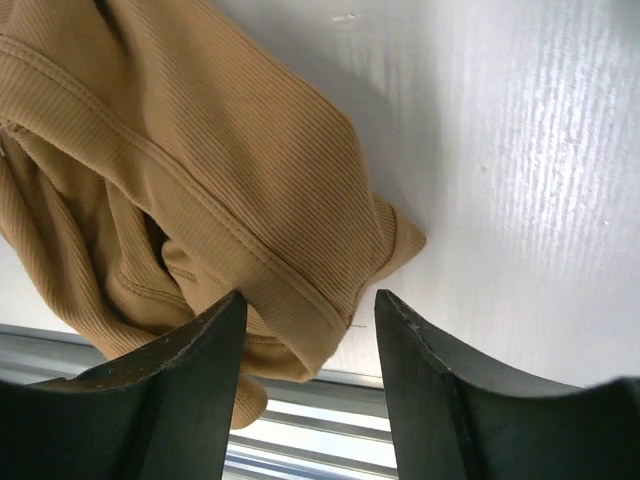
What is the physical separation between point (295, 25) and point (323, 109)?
53 mm

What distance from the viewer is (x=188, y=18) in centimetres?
13.7

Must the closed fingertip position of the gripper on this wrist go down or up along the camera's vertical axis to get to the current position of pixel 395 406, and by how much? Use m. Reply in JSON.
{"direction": "down", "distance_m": 0.027}

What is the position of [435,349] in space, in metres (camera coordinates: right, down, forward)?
(0.026, 0.024, 0.089)

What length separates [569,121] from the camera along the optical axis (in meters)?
0.14

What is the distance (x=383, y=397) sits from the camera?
221 millimetres

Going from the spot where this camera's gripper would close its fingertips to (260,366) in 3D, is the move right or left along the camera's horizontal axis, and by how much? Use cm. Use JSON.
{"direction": "left", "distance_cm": 2.2}

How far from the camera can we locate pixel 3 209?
15.3cm

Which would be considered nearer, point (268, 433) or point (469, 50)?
point (469, 50)

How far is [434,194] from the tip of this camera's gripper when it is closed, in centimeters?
6.8

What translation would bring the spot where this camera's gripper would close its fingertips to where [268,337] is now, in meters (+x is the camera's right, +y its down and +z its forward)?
(-0.018, 0.019, 0.013)

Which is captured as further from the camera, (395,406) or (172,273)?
(172,273)

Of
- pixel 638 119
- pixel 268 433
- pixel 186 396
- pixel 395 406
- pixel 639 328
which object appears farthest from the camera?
pixel 268 433

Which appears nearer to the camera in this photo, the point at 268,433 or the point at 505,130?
the point at 505,130

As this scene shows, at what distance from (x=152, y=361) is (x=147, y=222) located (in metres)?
0.09

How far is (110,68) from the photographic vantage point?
14.1 centimetres

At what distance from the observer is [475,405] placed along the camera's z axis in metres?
0.06

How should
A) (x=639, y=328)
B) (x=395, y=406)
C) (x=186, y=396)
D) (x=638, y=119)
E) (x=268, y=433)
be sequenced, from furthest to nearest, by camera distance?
(x=268, y=433) → (x=639, y=328) → (x=638, y=119) → (x=395, y=406) → (x=186, y=396)

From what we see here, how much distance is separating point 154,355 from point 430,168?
126mm

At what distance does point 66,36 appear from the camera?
0.434ft

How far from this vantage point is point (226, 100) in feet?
0.44

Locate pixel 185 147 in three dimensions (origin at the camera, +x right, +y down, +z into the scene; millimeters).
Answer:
(-46, -33, 133)

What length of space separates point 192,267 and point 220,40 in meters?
0.08

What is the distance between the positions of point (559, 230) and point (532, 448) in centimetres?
13.2

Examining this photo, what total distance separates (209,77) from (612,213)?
0.518 ft

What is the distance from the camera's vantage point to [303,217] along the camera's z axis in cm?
13.3

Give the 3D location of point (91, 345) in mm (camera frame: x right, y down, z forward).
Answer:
(-171, 76, 290)
